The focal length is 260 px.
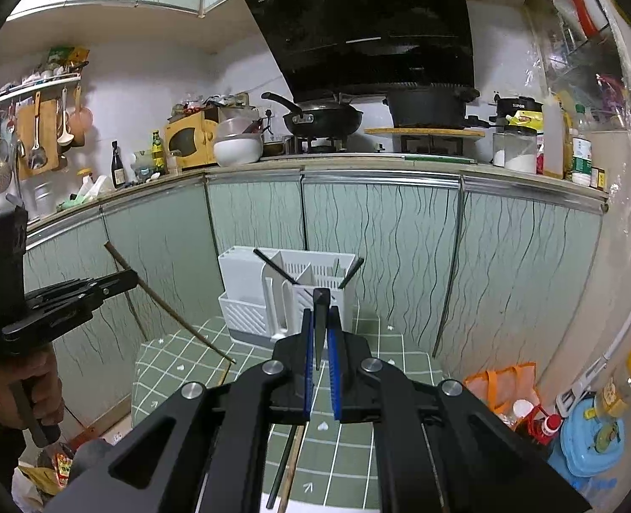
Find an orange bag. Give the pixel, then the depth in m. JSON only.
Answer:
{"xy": [502, 386], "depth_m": 0.500}

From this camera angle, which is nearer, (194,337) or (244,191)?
(194,337)

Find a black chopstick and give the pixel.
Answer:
(321,310)

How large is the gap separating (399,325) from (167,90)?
5.526ft

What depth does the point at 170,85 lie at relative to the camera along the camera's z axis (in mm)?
1117

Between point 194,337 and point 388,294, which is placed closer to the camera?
point 194,337

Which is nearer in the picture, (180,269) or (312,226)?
(312,226)

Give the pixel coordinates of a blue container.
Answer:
[590, 441]

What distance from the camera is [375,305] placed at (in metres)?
0.78

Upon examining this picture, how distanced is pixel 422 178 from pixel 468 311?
1.241 feet

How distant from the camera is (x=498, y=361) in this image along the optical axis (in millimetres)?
610

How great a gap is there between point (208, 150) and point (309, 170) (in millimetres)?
679

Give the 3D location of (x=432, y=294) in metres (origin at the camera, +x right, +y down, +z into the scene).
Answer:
(0.325, 0.106, 0.667)

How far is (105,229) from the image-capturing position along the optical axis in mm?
605

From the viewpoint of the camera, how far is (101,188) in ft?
1.87

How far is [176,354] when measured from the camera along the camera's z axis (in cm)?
45.4

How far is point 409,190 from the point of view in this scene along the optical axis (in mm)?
600

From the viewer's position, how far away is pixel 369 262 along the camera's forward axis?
731mm

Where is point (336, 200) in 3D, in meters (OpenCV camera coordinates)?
(0.058, -0.155, 0.708)

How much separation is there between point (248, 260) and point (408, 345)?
0.34 m
